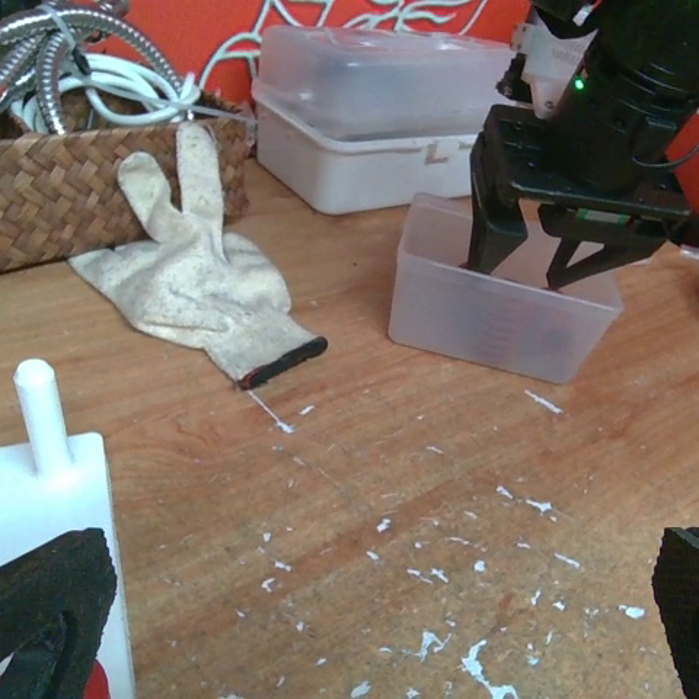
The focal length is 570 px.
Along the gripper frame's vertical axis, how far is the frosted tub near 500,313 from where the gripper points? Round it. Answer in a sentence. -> In the end effector's frame, the vertical correction needed to align with the frosted tub near 500,313 is 6 centimetres down.
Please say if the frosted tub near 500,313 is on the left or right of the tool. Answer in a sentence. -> In the photo, the frosted tub near 500,313 is found to the right of the gripper.
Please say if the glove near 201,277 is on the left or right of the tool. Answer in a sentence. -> In the photo, the glove near 201,277 is found to the left of the gripper.
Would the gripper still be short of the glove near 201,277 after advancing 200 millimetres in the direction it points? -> Yes
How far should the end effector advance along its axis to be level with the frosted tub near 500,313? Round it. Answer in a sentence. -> The approach-axis offset between the TCP and the frosted tub near 500,313 is 27 centimetres.
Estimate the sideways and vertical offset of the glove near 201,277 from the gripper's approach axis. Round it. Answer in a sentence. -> To line the gripper up with the glove near 201,277 in its own frame, it should move 12 centimetres left and 4 centimetres down.
